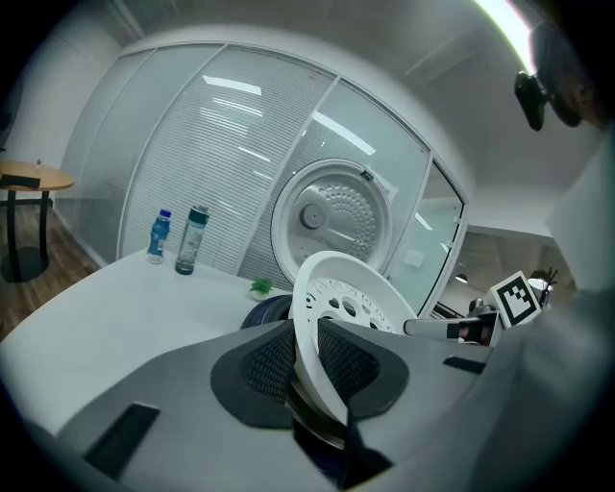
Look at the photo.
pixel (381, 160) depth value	0.964 m
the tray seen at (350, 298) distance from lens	0.179 m
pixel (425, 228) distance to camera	1.374 m
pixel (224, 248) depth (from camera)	0.886 m
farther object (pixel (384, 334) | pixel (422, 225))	pixel (422, 225)
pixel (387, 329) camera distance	0.178 m
